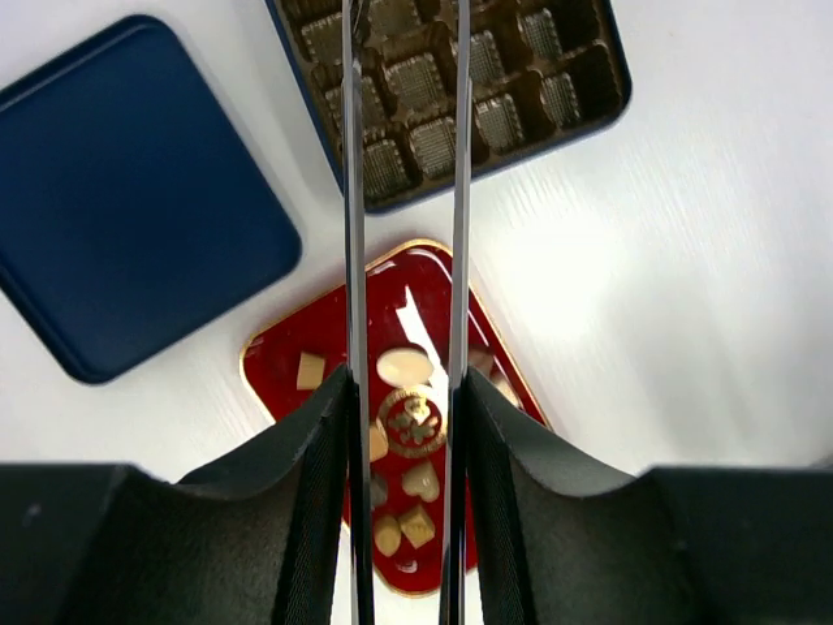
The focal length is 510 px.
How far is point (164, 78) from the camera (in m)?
0.327
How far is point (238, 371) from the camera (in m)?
0.365
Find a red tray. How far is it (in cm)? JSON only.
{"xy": [409, 280], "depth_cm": 36.2}
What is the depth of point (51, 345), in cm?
34.3
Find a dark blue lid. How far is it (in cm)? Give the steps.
Pixel: (143, 222)
Endpoints: (34, 71), (192, 330)
Size in pixels = sqrt((192 - 34)^2 + (330 - 71)^2) = 303 px
Real size: about 18.8 cm
Distance from the camera = focal length * real size / size in pixels = 510 * 18.8 / 303 = 31.6 cm
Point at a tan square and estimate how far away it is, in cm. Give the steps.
Pixel: (310, 367)
Endpoints: (307, 390), (313, 354)
Size in pixels = sqrt((313 - 307)^2 + (390 - 354)^2) = 36 px
Real size: about 2.6 cm
Distance from the camera = focal length * real size / size in pixels = 510 * 2.6 / 36 = 36.8 cm
